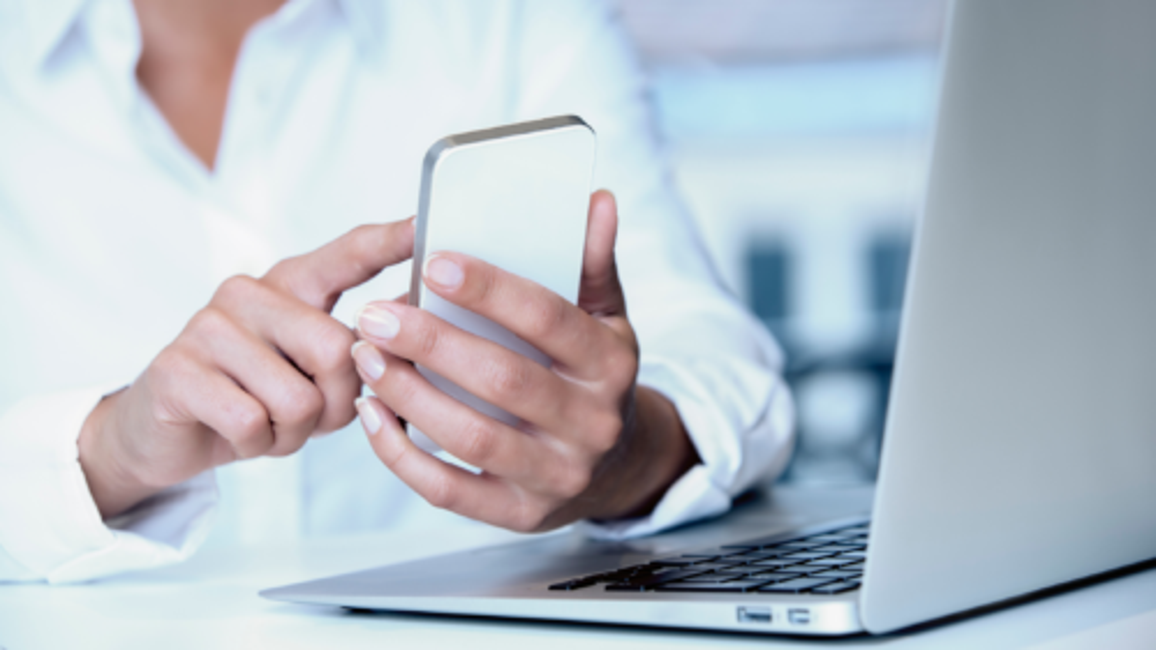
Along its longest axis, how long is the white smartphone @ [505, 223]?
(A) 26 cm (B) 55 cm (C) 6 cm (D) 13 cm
D
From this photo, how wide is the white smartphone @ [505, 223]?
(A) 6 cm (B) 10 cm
A
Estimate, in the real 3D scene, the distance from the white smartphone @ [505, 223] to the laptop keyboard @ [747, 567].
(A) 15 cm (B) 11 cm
A
